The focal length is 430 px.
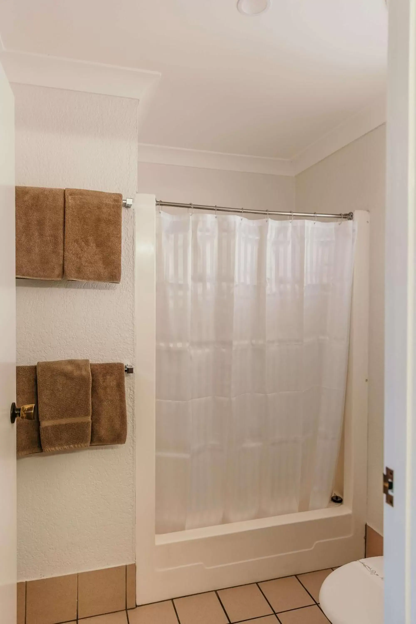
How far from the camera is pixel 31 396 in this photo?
1.68 meters

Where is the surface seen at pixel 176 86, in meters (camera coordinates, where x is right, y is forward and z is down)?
(-0.14, 1.94, -1.01)

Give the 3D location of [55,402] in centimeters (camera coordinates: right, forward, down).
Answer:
(-59, 167, 35)

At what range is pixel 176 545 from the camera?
1936 millimetres

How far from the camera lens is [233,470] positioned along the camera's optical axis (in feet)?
6.84

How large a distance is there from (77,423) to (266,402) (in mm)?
896

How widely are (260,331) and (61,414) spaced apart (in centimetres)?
96

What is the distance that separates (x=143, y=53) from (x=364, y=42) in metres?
0.84

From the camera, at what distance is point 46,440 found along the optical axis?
1657mm

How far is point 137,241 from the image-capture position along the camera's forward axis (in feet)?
6.13

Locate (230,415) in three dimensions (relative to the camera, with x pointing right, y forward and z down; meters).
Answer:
(0.11, 2.05, 0.49)

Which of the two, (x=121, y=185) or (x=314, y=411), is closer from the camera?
(x=121, y=185)

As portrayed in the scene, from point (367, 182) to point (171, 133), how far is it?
1.13 meters

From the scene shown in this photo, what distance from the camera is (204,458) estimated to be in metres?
2.04

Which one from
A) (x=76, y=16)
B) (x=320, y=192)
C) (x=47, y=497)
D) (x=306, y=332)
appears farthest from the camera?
(x=320, y=192)

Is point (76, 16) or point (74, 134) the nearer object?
point (76, 16)

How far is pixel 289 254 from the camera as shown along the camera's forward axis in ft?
6.93

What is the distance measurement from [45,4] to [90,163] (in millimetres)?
562

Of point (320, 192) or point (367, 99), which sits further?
point (320, 192)

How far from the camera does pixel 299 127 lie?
2.41 meters

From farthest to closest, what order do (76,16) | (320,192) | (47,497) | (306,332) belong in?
1. (320,192)
2. (306,332)
3. (47,497)
4. (76,16)

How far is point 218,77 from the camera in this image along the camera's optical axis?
6.11 ft

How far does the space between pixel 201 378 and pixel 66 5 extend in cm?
150
